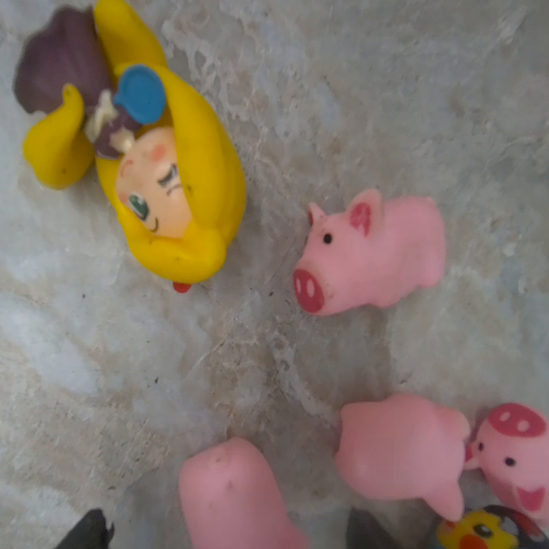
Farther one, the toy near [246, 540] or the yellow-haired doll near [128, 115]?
The toy.

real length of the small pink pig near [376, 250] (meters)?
About 0.043 meters.

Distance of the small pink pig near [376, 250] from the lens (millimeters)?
About 96 millimeters.

